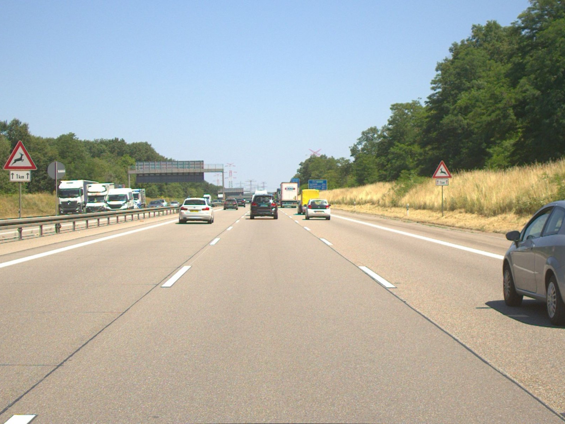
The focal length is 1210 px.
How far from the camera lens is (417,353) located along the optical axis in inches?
454

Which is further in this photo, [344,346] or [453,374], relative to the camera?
[344,346]

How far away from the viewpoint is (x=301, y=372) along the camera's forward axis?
1038cm

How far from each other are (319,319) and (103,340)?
3268 millimetres

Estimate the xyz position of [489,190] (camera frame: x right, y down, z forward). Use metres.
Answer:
(11.85, -1.24, 69.13)

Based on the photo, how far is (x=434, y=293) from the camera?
62.0ft

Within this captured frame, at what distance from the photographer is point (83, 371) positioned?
10.4 m

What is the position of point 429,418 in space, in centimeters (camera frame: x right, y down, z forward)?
(102, 142, 837)

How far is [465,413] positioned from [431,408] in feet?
0.90

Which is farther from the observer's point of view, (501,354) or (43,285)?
(43,285)

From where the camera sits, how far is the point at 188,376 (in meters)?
10.1

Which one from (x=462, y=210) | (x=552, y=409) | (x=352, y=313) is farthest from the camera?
(x=462, y=210)

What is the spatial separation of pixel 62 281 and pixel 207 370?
10912 mm

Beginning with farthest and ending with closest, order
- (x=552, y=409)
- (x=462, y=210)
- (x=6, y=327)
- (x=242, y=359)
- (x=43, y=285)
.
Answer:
(x=462, y=210)
(x=43, y=285)
(x=6, y=327)
(x=242, y=359)
(x=552, y=409)

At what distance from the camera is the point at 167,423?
7.95 meters

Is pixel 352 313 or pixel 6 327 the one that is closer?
pixel 6 327

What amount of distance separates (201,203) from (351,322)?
171 ft

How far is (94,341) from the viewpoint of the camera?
489 inches

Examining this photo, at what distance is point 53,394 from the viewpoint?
30.3 feet

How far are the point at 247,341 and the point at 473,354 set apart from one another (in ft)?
7.89

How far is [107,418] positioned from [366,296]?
10.2m

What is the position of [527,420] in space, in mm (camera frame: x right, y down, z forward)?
(1660, 1401, 8205)

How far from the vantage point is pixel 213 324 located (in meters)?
14.1
